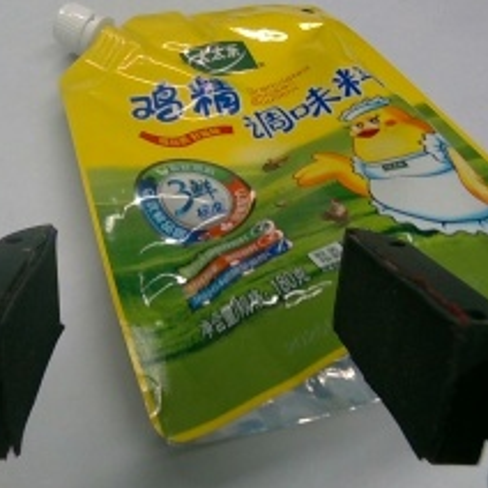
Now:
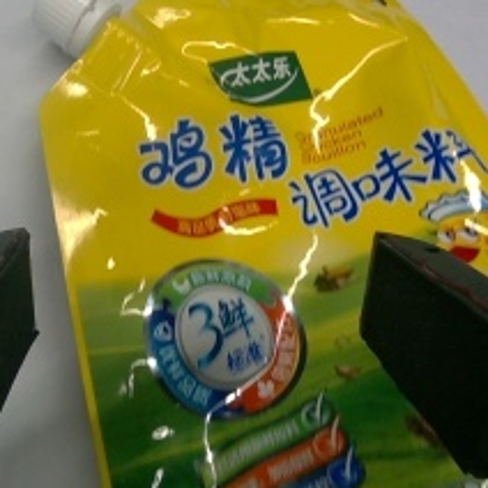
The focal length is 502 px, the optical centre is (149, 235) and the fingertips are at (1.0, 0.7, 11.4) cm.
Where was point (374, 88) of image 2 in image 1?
[302, 56]
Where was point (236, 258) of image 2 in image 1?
[203, 158]
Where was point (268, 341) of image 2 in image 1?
[227, 201]
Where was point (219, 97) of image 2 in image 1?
[188, 71]
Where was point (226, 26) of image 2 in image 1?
[192, 31]
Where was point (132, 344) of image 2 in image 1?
[126, 199]
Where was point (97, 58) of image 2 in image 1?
[98, 51]
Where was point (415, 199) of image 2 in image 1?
[334, 111]
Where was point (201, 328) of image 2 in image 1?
[176, 192]
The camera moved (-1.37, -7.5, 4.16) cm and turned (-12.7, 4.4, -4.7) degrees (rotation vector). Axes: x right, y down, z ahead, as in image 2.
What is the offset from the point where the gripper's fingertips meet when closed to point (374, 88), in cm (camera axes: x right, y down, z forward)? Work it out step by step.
Match in image 1: (302, 56)
Lens distortion: small
Without the rotation = (302, 56) rotated by (12.7, -4.4, 4.7) degrees = (295, -63)
Parallax in y = -63 - 88 = -151 px
Pixels from centre = -63 - 235 = -298 px
Depth = (focal length * move down - pixels from centre * move ahead) / parallax = (502 * (-7.5) - (-298) * 4.16) / (-151) = (-3765 - (-1239.68)) / (-151) = -2525.32 / (-151) = 16.7 cm
Right of the camera = (x - centre x) * depth / focal length = (374 - 149) * 16.7 / 502 = 7.5 cm
Down from the camera = (y - centre y) * depth / focal length = (88 - 235) * 16.7 / 502 = -4.9 cm
From the fingertips = (right, down, depth) - fingertips = (7.5, -4.9, 16.7) - (1.0, 0.7, 11.4) = (6.5, -5.6, 5.3) cm
Between the fingers? no
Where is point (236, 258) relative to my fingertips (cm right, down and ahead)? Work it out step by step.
Match in image 1: (203, 158)
Lens distortion: small
Without the rotation = (203, 158) rotated by (12.7, -4.4, 4.7) degrees = (177, 42)
Parallax in y = 42 - 258 = -216 px
Pixels from centre = 42 - 235 = -193 px
Depth = (focal length * move down - pixels from centre * move ahead) / parallax = (502 * (-7.5) - (-193) * 4.16) / (-216) = (-3765 - (-802.88)) / (-216) = -2962.12 / (-216) = 13.7 cm
Right of the camera = (x - centre x) * depth / focal length = (236 - 149) * 13.7 / 502 = 2.4 cm
Down from the camera = (y - centre y) * depth / focal length = (258 - 235) * 13.7 / 502 = 0.6 cm
From the fingertips = (right, down, depth) - fingertips = (2.4, 0.6, 13.7) - (1.0, 0.7, 11.4) = (1.4, -0.1, 2.3) cm
Between the fingers? no
